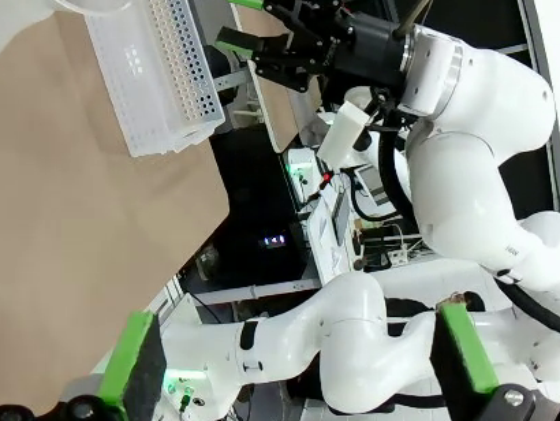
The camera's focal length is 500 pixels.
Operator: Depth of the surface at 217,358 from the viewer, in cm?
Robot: Somewhere near 80.6 cm.
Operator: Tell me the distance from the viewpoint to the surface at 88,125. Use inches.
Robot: Roughly 22.8 in.
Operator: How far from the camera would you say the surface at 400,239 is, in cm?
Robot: Around 447.0 cm.
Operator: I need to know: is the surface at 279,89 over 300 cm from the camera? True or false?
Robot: False.
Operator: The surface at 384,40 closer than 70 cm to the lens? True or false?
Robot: True.
